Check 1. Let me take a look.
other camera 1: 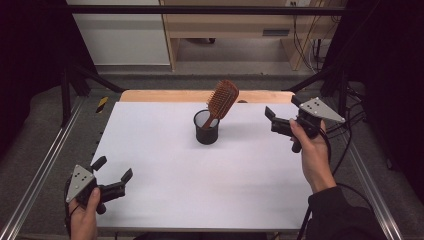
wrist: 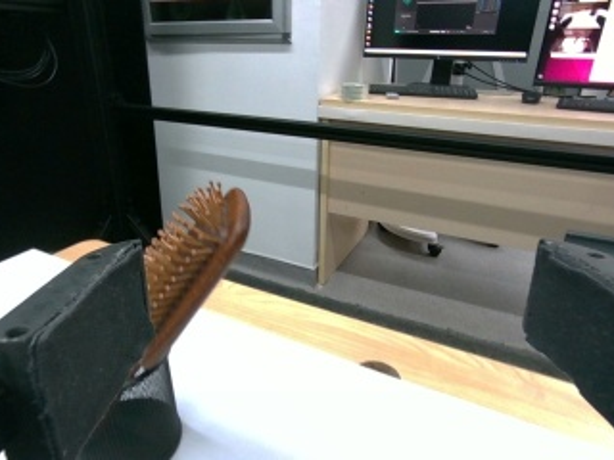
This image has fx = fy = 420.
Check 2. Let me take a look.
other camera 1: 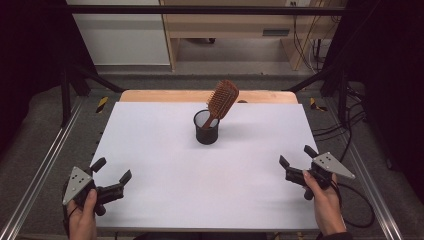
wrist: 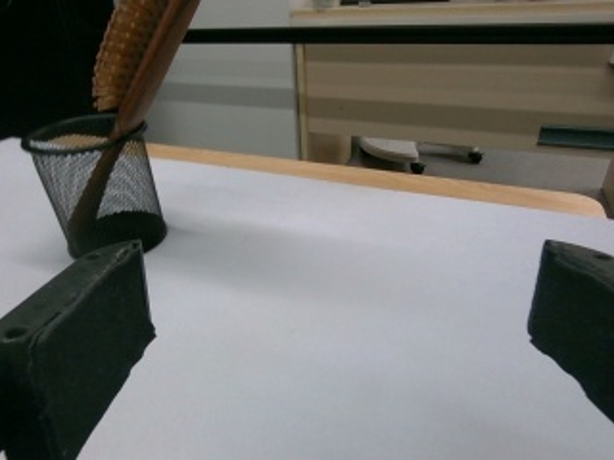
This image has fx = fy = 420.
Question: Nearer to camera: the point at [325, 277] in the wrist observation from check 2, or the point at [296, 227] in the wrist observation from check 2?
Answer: The point at [325, 277] in the wrist observation from check 2, by the look of it.

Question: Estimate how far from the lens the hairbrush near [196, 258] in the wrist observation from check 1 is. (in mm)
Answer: 242 mm or so.

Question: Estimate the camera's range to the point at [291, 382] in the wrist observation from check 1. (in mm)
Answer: Close to 403 mm.

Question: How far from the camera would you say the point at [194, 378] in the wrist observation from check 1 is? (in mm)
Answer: Depth: 405 mm.

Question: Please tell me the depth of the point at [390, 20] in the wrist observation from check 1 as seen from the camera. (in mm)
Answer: Its depth is about 1590 mm.

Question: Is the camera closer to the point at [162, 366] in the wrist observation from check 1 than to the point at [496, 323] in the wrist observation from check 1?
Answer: yes

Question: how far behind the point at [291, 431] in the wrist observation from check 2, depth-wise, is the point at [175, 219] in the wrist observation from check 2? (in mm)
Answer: 194 mm more distance.

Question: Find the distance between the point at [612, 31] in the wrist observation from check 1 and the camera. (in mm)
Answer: The depth is 1273 mm.

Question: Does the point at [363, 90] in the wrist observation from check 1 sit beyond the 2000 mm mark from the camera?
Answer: no

